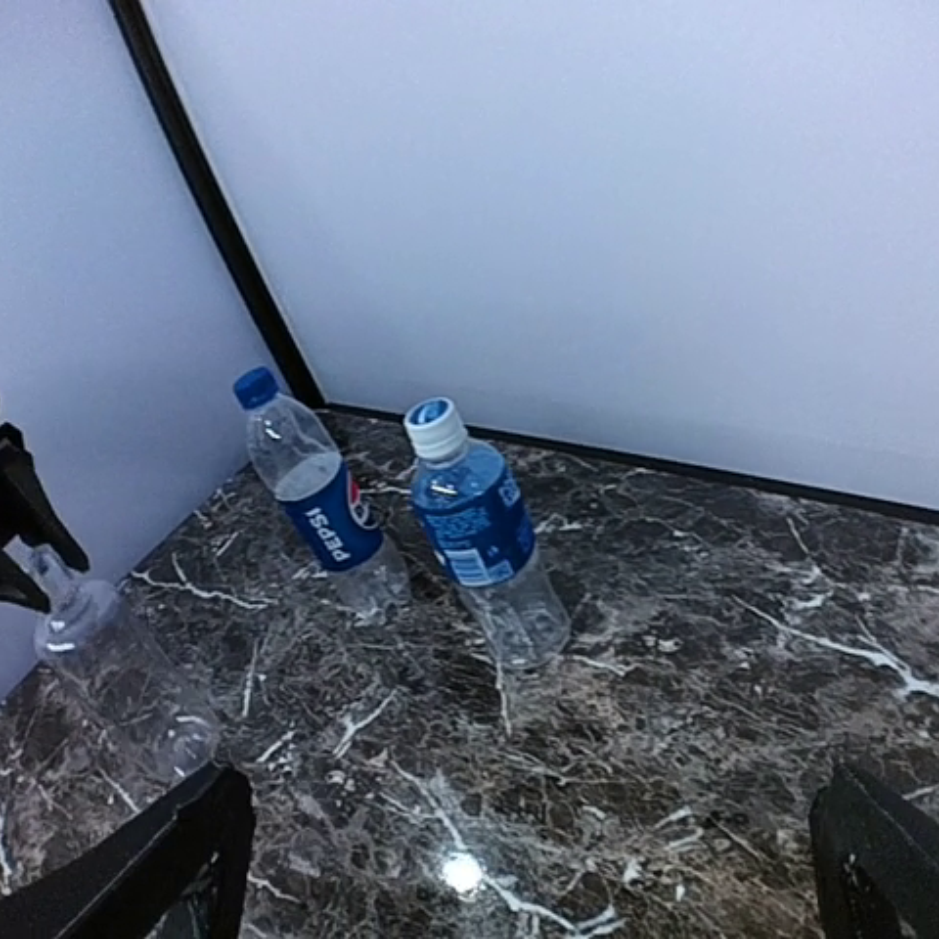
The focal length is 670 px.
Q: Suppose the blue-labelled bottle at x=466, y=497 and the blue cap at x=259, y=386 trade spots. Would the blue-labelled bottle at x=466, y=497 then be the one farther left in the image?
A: Yes.
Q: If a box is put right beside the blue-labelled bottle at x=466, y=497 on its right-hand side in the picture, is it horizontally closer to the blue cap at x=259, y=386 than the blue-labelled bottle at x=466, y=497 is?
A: No.
